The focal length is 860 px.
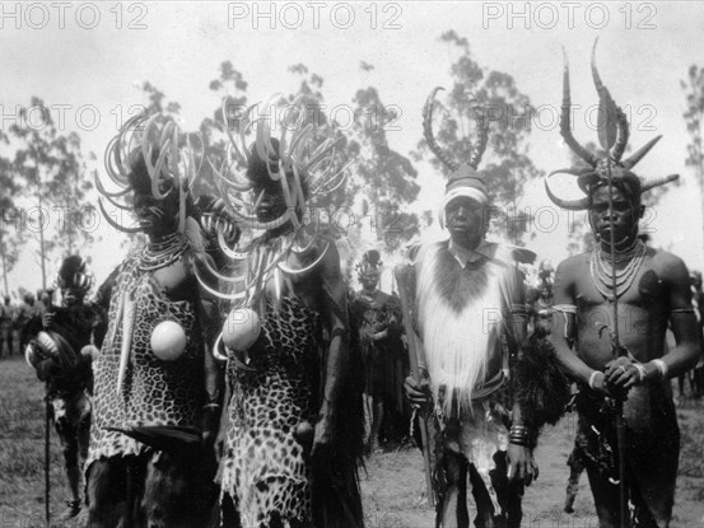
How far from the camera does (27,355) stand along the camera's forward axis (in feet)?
24.4

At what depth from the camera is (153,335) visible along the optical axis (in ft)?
14.1

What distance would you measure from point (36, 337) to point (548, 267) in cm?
736

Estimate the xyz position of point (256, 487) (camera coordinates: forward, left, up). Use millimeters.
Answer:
(3963, 441, -1034)

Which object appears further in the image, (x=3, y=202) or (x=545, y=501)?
(x=3, y=202)

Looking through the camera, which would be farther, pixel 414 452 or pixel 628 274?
pixel 414 452

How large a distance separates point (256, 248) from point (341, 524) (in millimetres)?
1407

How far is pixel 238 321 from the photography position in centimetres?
397

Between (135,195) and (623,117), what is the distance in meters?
2.60

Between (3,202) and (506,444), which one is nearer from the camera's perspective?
(506,444)

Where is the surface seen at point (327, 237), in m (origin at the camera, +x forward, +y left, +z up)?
(4.29, 0.12, 0.13)

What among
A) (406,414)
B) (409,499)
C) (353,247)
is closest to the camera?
(353,247)

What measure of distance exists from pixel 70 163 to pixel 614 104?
23013mm

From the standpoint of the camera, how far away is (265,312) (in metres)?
4.11

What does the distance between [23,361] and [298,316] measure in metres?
22.9

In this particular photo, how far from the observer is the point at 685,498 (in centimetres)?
758

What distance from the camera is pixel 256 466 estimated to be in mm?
3979

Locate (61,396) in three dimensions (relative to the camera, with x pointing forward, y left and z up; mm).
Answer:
(7346, 2483, -1133)

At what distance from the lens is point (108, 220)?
4610 mm

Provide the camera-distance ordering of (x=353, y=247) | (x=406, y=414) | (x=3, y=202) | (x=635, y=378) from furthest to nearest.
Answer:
1. (x=3, y=202)
2. (x=406, y=414)
3. (x=353, y=247)
4. (x=635, y=378)

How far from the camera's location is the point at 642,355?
4.14 metres

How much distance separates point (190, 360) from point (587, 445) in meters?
2.04

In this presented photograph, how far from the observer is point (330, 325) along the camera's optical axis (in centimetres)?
415
